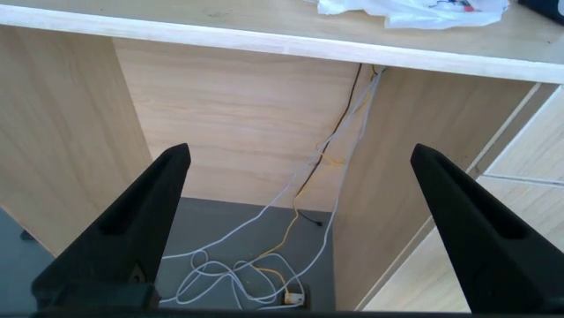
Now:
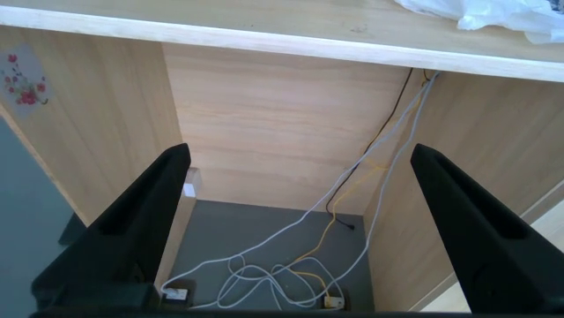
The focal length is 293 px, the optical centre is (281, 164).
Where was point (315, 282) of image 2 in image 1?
[276, 278]
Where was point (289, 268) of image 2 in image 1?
[252, 264]
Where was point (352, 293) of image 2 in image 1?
[313, 290]
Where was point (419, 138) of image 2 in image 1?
[370, 131]
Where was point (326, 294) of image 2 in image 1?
[285, 290]
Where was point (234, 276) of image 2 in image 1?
[195, 271]
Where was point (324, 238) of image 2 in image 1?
[290, 234]
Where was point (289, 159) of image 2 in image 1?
[251, 154]
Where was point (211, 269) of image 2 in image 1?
[174, 264]
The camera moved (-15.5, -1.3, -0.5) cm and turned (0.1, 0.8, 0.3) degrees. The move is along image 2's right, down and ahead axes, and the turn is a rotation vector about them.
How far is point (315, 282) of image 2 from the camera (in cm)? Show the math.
Same point in image 1: (276, 278)
Lens distortion: small
Without the rotation = (276, 278) rotated by (-0.1, -0.8, -0.3) degrees = (273, 279)
Shift in x = 273 − 315 = -42 px
Pixels from centre = 273 − 281 = -8 px
Depth = (focal length × move right − pixels from centre × move ahead) ÷ shift = (293 × (-15.5) − (-8) × (-0.5)) ÷ (-42) = (-4541.5 − 4) ÷ (-42) = -4545.5 ÷ (-42) = 108.2 cm
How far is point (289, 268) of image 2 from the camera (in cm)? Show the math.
Same point in image 1: (252, 264)
Lens distortion: small
Without the rotation = (252, 264) rotated by (-0.1, -0.8, -0.3) degrees = (248, 265)
Shift in x = 248 − 289 = -41 px
Pixels from centre = 248 − 281 = -33 px
Depth = (focal length × move right − pixels from centre × move ahead) ÷ shift = (293 × (-15.5) − (-33) × (-0.5)) ÷ (-41) = (-4541.5 − 16.5) ÷ (-41) = -4558 ÷ (-41) = 111.2 cm
